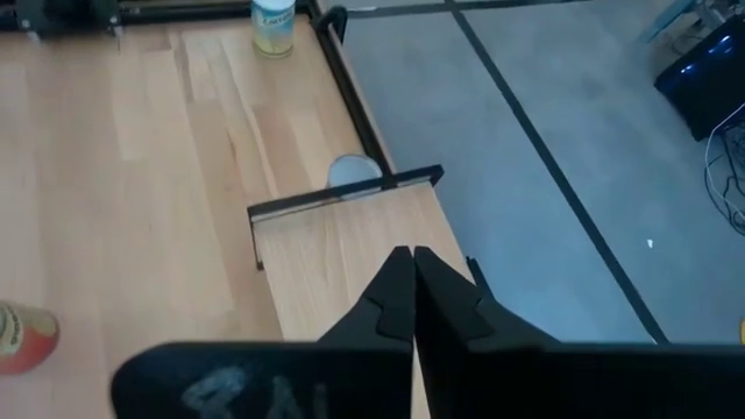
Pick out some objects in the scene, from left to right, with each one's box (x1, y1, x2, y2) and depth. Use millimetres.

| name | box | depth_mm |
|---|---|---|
| red can | [0, 300, 59, 375] | 360 |
| yellow can | [251, 0, 295, 58] | 577 |

